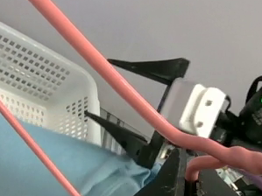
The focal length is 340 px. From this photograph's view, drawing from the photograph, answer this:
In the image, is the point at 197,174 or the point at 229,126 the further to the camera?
the point at 229,126

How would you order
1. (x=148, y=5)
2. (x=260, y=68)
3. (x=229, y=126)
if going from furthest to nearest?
(x=260, y=68) > (x=148, y=5) > (x=229, y=126)

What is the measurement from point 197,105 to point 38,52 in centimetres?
40.7

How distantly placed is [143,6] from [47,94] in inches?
9.50

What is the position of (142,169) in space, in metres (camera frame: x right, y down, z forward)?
(0.013, 0.076, 0.366)

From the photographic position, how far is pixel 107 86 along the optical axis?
30.16 inches

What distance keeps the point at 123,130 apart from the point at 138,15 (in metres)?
0.307

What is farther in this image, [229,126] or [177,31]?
[177,31]

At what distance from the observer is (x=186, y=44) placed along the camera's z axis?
2.189 feet

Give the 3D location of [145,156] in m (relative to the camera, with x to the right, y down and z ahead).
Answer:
(0.015, 0.059, 0.344)

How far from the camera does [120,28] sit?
64.7 centimetres

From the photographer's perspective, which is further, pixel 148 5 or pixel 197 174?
pixel 148 5

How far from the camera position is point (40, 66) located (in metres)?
0.639

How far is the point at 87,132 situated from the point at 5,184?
0.230 meters

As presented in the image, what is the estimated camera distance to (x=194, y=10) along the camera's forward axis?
614 mm

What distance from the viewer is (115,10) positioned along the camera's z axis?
0.621 metres

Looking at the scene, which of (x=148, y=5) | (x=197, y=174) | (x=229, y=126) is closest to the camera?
(x=197, y=174)

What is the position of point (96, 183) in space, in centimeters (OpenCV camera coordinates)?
(-3.4, 8.7, 35.5)

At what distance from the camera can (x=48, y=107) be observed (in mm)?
682

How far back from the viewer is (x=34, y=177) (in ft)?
1.195

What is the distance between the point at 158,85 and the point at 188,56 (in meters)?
0.096

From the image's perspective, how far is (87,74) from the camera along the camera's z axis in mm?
661

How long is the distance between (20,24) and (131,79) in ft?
0.755
